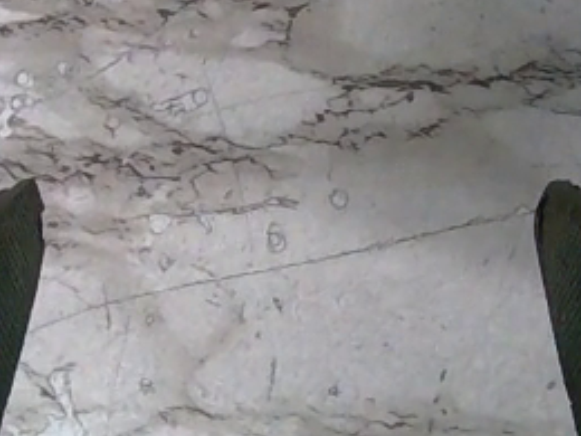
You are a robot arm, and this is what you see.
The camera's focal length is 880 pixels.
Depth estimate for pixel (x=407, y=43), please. 26.4 cm
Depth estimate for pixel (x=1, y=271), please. 13.3 cm
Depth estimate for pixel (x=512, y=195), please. 25.4 cm
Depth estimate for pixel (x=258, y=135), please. 26.7 cm
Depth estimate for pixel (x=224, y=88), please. 27.1 cm
